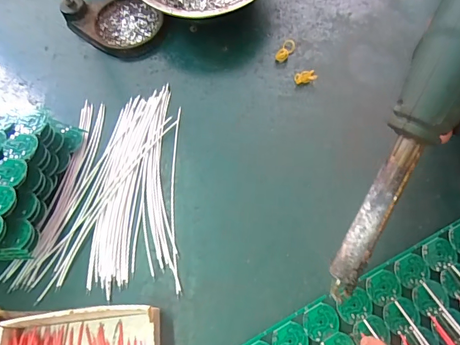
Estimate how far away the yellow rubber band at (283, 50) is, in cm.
32.6
